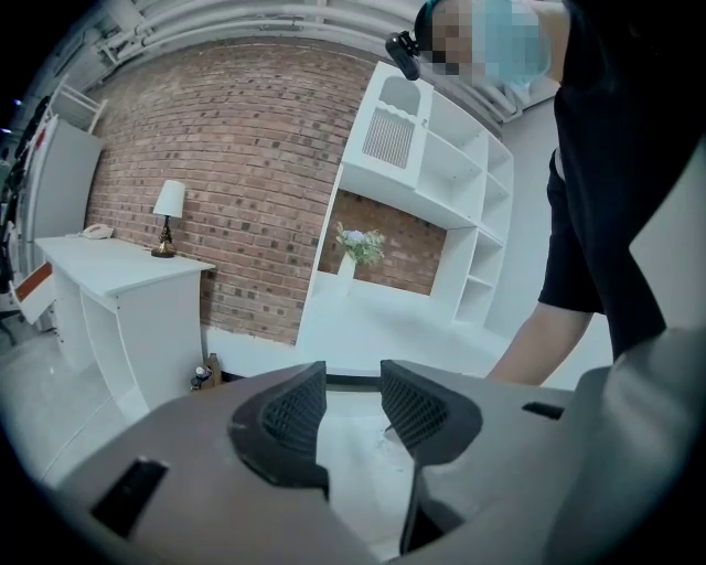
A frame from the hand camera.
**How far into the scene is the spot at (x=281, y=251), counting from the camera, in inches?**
32.7 inches

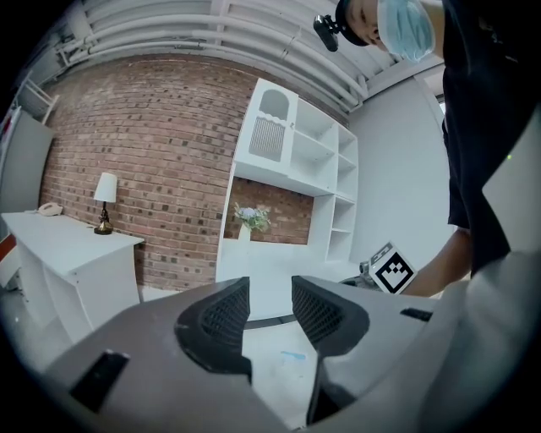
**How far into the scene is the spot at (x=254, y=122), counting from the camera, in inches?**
23.9 inches

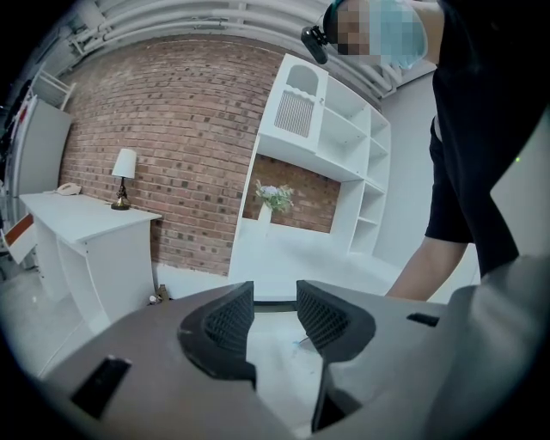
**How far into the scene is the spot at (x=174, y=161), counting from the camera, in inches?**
27.5 inches

